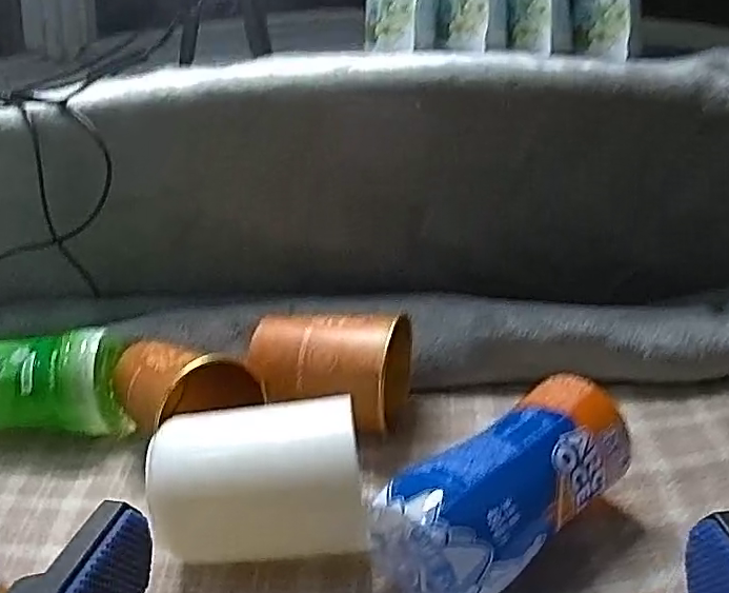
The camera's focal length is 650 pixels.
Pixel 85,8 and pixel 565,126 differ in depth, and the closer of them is pixel 565,126.
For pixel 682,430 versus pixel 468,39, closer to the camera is pixel 682,430.
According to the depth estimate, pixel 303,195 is 41.8 cm from the camera.
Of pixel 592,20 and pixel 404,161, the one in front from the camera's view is pixel 404,161.
